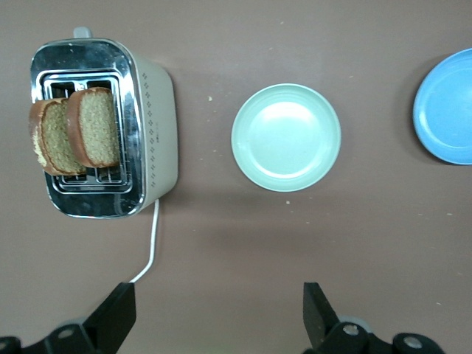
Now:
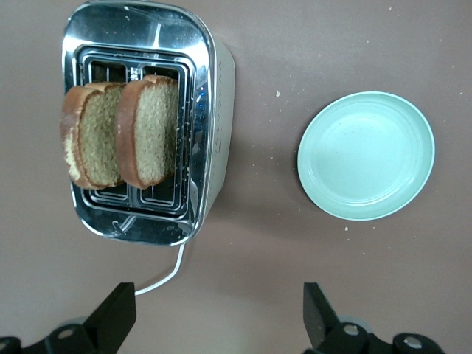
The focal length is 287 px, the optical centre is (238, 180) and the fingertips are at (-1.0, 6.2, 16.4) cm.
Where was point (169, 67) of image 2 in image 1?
[105, 80]
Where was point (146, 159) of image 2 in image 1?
[93, 145]
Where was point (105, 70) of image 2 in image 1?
[64, 91]
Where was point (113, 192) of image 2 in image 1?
[78, 180]
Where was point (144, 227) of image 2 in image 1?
[102, 203]
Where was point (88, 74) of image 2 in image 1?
[49, 92]
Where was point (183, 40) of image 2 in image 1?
[110, 60]
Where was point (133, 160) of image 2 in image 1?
[81, 143]
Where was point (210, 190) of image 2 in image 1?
[152, 170]
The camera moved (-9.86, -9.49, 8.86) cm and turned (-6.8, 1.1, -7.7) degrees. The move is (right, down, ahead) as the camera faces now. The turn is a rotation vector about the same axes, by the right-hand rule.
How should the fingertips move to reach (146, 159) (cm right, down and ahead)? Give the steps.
In image 1: (93, 145)
Lens distortion: small
Corrected for the turn = (93, 145) rotated by (6.8, -1.1, 7.7) degrees = (91, 89)
Disparity in y = 89 − 159 = -70 px
Pixels from centre = 89 − 180 = -91 px
Depth = (focal length × move down − pixels from centre × move ahead) / disparity = (287 × (-9.49) − (-91) × 8.86) / (-70) = (-2723.63 − (-806.26)) / (-70) = -1917.37 / (-70) = 27.4 cm
Right of the camera = (x − centre x) × depth / focal length = (146 − 238) × 27.4 / 287 = -8.8 cm
Down from the camera = (y − centre y) × depth / focal length = (159 − 180) × 27.4 / 287 = -2.0 cm
Offset = (right, down, depth) − fingertips = (-8.8, -2.0, 27.4) − (-1.0, 6.2, 16.4) = (-7.8, -8.2, 11.0) cm
Between the fingers? no
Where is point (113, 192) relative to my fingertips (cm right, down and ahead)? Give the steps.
In image 1: (78, 180)
Lens distortion: small
Corrected for the turn = (78, 180) rotated by (6.8, -1.1, 7.7) degrees = (73, 123)
Disparity in y = 123 − 192 = -69 px
Pixels from centre = 123 − 180 = -57 px
Depth = (focal length × move down − pixels from centre × move ahead) / disparity = (287 × (-9.49) − (-57) × 8.86) / (-69) = (-2723.63 − (-505.02)) / (-69) = -2218.61 / (-69) = 32.2 cm
Right of the camera = (x − centre x) × depth / focal length = (113 − 238) × 32.2 / 287 = -14.0 cm
Down from the camera = (y − centre y) × depth / focal length = (192 − 180) × 32.2 / 287 = 1.3 cm
Offset = (right, down, depth) − fingertips = (-14.0, 1.3, 32.2) − (-1.0, 6.2, 16.4) = (-13.0, -4.9, 15.8) cm
Between the fingers? no
